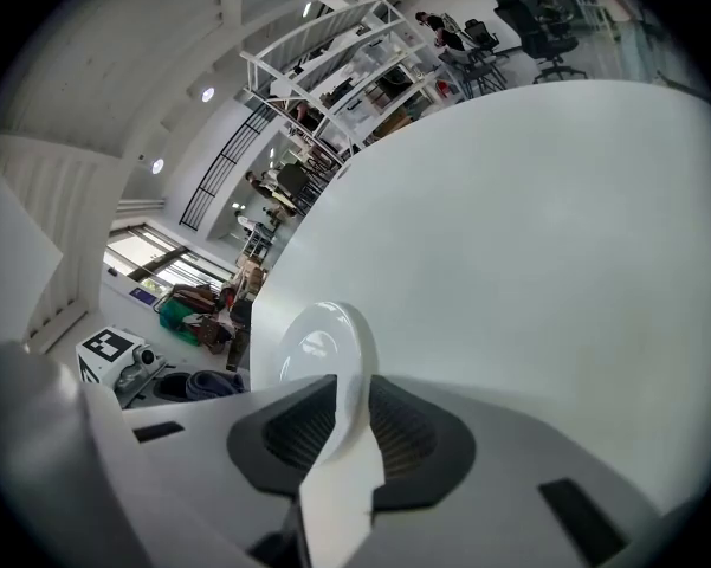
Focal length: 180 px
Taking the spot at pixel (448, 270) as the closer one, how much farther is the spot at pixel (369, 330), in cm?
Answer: 2.7 cm
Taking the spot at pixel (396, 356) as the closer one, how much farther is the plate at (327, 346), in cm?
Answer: 5.0 cm
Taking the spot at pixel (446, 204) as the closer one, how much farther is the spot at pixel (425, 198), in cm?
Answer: 2.6 cm
